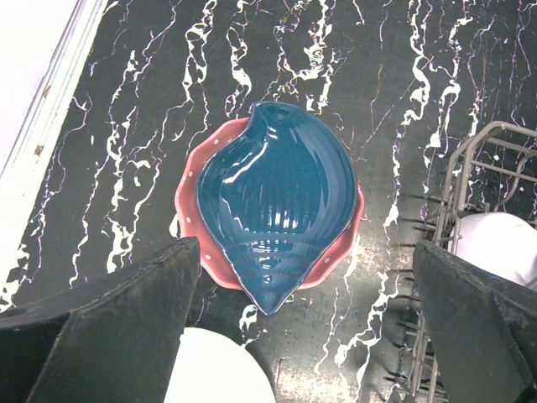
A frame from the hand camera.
Prompt: Width across the dark blue plate, please. Reply in plain English.
Response: It measures about 14.8 cm.

Prompt: Estimate the distance from the camera to the dark blue plate. Reply in plain English.
Response: About 36.2 cm.

